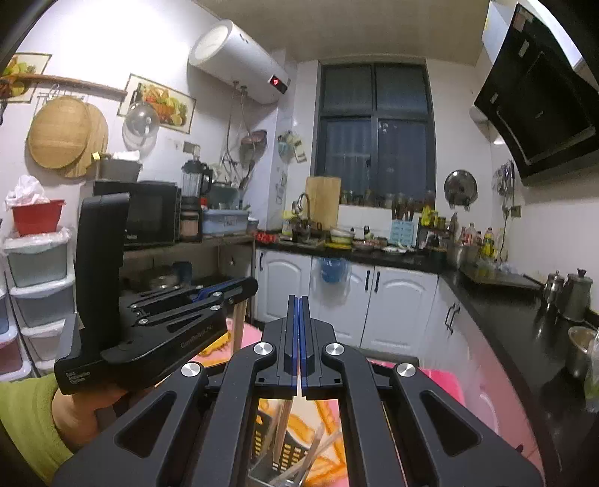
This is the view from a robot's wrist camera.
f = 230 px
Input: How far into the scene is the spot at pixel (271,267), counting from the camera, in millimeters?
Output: 1620 millimeters
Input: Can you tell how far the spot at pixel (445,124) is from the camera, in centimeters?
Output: 147.4 centimeters
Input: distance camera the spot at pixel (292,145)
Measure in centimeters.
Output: 199.2 centimeters
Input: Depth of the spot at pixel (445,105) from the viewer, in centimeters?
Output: 144.3 centimeters
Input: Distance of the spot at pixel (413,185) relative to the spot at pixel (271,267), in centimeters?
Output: 137.4 centimeters
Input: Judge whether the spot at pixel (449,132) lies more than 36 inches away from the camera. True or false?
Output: true
